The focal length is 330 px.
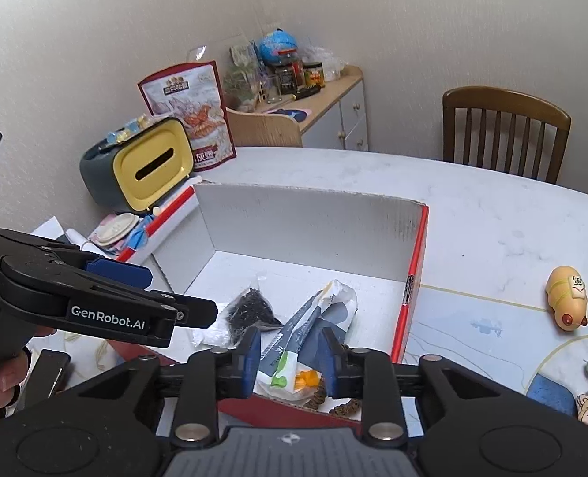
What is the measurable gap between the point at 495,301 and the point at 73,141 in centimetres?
75.6

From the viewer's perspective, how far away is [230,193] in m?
0.380

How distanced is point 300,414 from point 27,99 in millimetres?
670

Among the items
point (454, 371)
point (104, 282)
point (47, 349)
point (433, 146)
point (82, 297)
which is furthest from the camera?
point (433, 146)

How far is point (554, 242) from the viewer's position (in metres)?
0.356

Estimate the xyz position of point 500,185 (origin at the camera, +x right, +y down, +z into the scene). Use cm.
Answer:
(34.6, -9.3, 47.2)

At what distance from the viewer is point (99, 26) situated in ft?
1.688

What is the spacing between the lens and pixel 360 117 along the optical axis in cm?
111.0

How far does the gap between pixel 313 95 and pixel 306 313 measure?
0.800 m

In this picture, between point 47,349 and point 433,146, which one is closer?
point 47,349

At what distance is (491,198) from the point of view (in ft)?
1.469

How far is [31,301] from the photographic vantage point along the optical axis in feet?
0.330

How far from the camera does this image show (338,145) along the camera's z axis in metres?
0.922

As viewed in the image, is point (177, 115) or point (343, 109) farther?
point (343, 109)

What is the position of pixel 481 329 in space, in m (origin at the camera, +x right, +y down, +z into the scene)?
(0.192, 0.090, 0.289)

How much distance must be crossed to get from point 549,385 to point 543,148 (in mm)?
974

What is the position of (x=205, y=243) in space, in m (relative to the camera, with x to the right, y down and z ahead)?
(-0.118, 0.006, 0.433)

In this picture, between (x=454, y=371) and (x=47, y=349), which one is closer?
(x=454, y=371)

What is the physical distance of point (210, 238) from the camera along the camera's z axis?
17.32 inches

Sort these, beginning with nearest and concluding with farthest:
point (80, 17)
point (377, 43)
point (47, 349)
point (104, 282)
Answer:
point (104, 282)
point (47, 349)
point (80, 17)
point (377, 43)

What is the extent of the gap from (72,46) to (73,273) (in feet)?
2.105

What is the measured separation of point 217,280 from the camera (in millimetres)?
408

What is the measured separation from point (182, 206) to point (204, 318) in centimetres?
23.1
